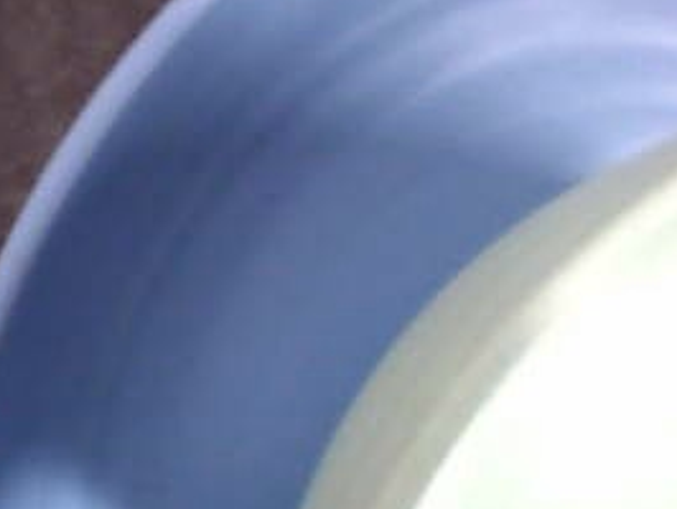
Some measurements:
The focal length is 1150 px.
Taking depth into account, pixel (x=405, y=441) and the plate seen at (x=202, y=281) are 2.4 in apart.
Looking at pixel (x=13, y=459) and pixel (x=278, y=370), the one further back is pixel (x=278, y=370).
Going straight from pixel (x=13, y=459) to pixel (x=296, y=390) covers 1.6 in.
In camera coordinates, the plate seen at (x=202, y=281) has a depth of 5.7 in.
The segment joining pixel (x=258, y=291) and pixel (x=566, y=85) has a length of 2.0 in.
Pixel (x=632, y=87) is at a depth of 6.4 in.
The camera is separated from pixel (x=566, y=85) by 6.3 in.
